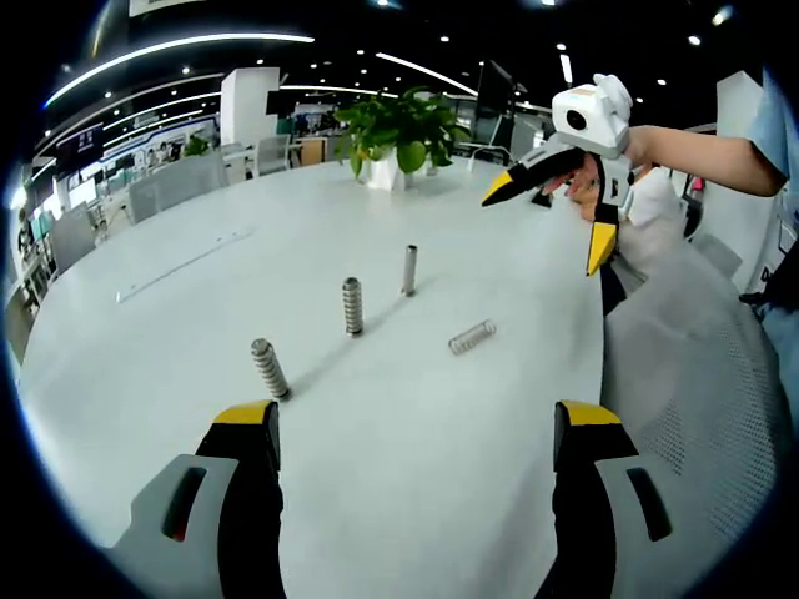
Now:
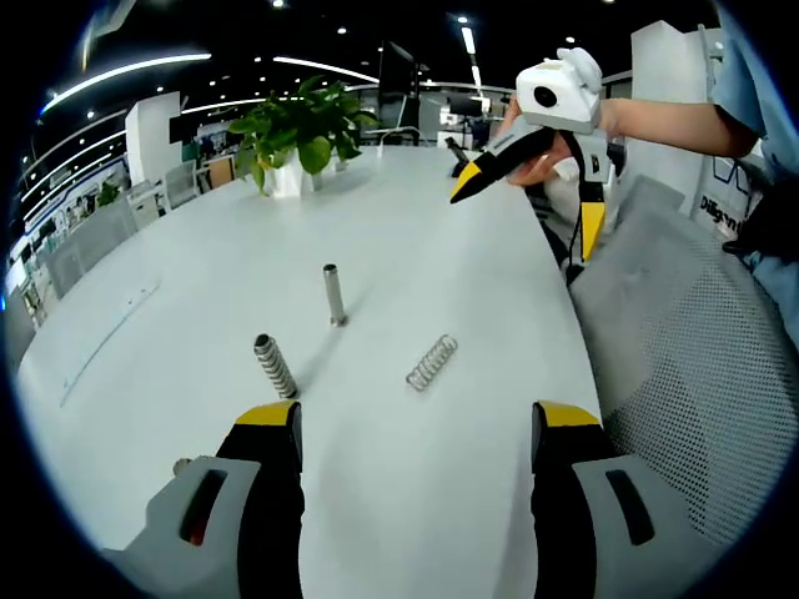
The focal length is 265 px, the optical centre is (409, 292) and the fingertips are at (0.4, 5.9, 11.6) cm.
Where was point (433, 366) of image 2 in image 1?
[473, 340]
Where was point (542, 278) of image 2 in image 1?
[583, 299]
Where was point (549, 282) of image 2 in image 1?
[588, 303]
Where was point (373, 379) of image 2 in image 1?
[424, 339]
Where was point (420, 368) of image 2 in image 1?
[461, 338]
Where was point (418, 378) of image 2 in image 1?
[459, 345]
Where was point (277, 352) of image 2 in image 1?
[358, 295]
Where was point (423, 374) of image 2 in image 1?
[463, 344]
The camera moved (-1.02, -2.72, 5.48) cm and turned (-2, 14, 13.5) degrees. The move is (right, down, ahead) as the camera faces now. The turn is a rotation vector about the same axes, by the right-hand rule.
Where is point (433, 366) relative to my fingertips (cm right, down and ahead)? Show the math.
Same point in image 1: (473, 340)
Lens distortion: small
With the camera's turn undone = (473, 340) rotated by (2, -14, -13.5) degrees = (415, 321)
Parallax in y = 321 − 366 = -45 px
Pixels from centre = 321 − 292 = 29 px
Depth = (focal length × move down − pixels from centre × move ahead) ÷ parallax = (265 × (-2.72) − 29 × 5.48) ÷ (-45) = (-720.8 − 158.92) ÷ (-45) = -879.72 ÷ (-45) = 19.5 cm
Right of the camera ≈ 1.9 cm
Down from the camera ≈ 5.7 cm
Offset = (right, down, depth) − fingertips = (1.9, 5.7, 19.5) − (0.4, 5.9, 11.6) = (1.5, -0.2, 7.9) cm
Between the fingers? no
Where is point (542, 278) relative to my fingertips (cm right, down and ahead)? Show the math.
Same point in image 1: (583, 299)
Lens distortion: too large to triangulate
Depth by eye ≈ 29.8 cm
Right of the camera ≈ 16.4 cm
Down from the camera ≈ -1.6 cm
Offset = (right, down, depth) − fingertips = (16.4, -1.6, 29.8) − (0.4, 5.9, 11.6) = (16.0, -7.5, 18.2) cm
Between the fingers? no
